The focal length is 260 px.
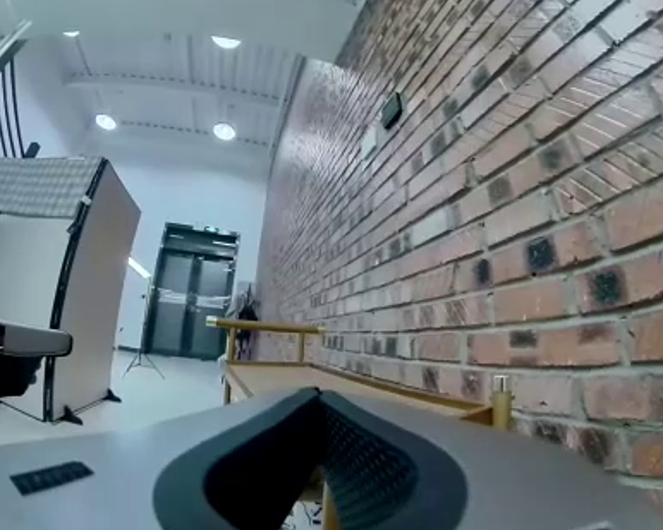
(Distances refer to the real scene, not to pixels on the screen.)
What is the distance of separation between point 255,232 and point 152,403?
4.513m

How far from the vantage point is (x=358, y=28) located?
1105mm

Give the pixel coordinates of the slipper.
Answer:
(291, 527)

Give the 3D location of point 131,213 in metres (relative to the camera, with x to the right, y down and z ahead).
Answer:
(-1.767, -0.452, 1.914)

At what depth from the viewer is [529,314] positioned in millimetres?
295

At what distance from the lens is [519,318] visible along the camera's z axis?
30.9 cm

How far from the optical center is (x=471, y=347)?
379 mm

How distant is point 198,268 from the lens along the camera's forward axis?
17.490 ft

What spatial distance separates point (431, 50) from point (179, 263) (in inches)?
233.04

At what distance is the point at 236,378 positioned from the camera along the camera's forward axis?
1.687ft

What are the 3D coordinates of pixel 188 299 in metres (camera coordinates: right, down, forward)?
(-3.083, 0.752, 5.113)

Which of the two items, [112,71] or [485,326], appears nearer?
[485,326]

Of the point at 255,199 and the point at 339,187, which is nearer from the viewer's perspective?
the point at 339,187

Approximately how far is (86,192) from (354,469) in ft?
6.733

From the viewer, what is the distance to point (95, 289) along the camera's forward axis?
1475 mm

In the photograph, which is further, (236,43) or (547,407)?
(236,43)

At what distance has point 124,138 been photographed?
5070mm

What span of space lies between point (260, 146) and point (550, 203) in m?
7.216
